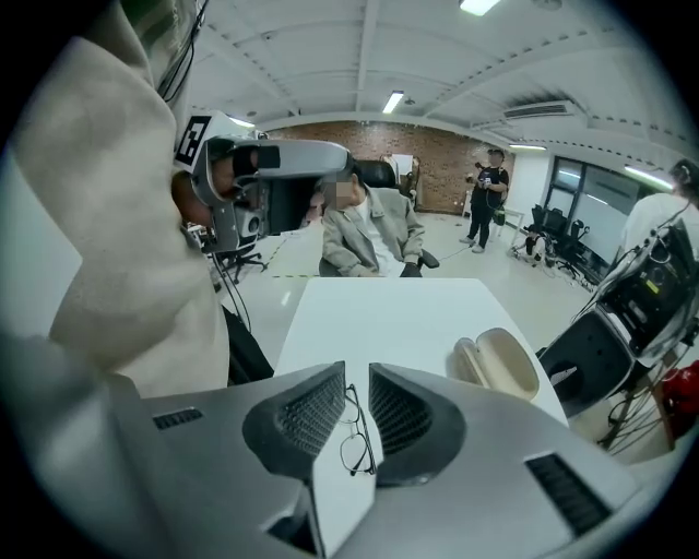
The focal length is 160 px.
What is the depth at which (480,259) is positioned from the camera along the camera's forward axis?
2.22 m

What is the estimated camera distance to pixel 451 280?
1.681 feet

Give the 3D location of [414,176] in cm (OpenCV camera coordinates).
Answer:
(140.3, -244.1, 331.2)

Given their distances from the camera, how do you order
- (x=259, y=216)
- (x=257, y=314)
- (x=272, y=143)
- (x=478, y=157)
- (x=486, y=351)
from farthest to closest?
(x=478, y=157)
(x=257, y=314)
(x=486, y=351)
(x=259, y=216)
(x=272, y=143)

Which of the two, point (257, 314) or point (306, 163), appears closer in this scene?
point (306, 163)

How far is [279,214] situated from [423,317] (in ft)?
1.25

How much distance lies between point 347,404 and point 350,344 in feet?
0.39

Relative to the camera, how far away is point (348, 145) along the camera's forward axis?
3095 mm

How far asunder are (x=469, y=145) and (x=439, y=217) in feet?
6.28

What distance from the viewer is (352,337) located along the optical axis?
0.35 m

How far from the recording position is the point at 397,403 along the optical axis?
0.08m

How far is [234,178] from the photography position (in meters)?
0.11

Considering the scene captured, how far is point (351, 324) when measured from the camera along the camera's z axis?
376 millimetres

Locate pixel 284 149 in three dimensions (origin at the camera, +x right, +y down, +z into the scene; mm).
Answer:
(-52, -99, 98)

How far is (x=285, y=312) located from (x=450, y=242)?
2.85m

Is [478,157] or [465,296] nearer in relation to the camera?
[465,296]

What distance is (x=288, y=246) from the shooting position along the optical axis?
2.47m

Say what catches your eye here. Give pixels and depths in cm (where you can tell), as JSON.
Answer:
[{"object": "glasses", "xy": [355, 431]}, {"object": "case", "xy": [497, 361], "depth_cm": 26.2}]
